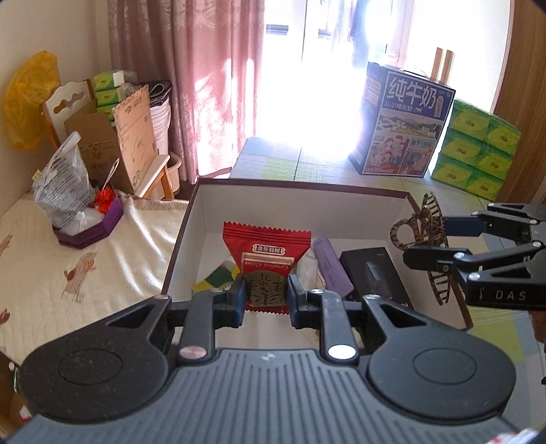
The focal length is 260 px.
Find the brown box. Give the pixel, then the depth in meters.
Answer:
[341, 195], 0.376 meters

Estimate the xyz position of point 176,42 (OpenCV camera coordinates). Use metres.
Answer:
(-0.521, -0.982, 1.126)

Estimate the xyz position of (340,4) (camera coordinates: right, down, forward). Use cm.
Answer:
(48.7, -143.9, 122.4)

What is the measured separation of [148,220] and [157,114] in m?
0.687

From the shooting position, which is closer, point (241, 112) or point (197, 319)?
point (197, 319)

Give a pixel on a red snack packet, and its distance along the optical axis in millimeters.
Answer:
[268, 253], 130 millimeters

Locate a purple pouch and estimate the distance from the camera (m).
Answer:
[331,265], 0.366 m

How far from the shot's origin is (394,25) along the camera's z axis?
1.115 m

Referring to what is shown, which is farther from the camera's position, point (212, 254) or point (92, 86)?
point (92, 86)

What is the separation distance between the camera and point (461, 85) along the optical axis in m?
0.649

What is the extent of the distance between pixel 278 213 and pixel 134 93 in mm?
953

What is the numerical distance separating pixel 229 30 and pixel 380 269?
1406 mm

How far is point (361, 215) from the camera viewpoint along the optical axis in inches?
15.85

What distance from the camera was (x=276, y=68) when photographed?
1367mm

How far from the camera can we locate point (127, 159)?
0.918 m

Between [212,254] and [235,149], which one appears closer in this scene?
[212,254]

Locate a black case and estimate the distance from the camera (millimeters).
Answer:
(375, 273), 336 millimeters

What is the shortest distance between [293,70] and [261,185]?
137.9 cm

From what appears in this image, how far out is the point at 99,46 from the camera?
3.905 ft

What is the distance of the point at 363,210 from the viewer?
1.300ft

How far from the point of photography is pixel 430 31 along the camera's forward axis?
776mm
